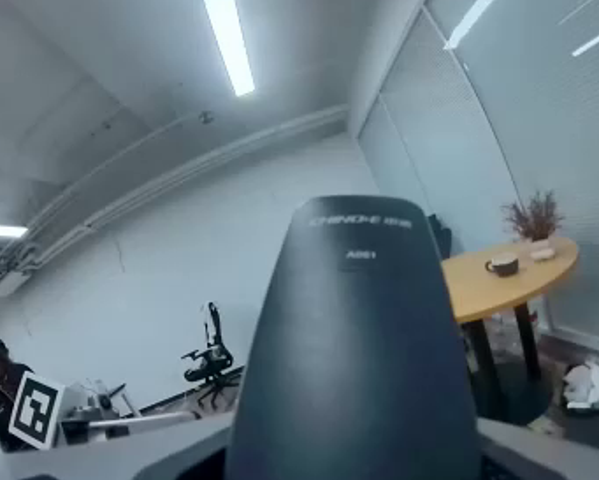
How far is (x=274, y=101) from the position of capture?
337.0 cm

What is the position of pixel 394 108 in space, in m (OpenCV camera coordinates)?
(0.865, -1.305, 2.374)

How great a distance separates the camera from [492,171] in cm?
142.0

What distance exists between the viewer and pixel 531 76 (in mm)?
910

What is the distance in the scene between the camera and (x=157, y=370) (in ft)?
11.320

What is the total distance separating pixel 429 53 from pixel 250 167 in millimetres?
2773

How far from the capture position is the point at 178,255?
370.7cm

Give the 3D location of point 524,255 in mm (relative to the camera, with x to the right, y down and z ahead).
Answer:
(973, 40, 903)

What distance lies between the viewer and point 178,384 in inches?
134.14

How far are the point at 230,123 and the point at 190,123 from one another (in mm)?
521

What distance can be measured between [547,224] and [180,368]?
166.22 inches

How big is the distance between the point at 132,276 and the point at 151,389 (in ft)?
5.406

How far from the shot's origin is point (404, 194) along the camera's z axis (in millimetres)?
2841

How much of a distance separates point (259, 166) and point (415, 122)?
233.3 cm

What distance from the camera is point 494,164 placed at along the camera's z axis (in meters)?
1.389

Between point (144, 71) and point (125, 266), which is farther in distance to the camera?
point (125, 266)

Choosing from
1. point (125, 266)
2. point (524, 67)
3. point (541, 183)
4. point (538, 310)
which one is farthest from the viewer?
point (125, 266)

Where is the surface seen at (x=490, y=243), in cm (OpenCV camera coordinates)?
(140.1, -1.2, 164.5)

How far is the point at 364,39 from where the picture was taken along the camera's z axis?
2.325 metres

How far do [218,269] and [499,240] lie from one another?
130.32 inches

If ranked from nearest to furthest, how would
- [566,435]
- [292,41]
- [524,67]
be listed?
[566,435], [524,67], [292,41]

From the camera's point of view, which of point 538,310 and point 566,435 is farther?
point 538,310

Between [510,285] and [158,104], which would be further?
[158,104]
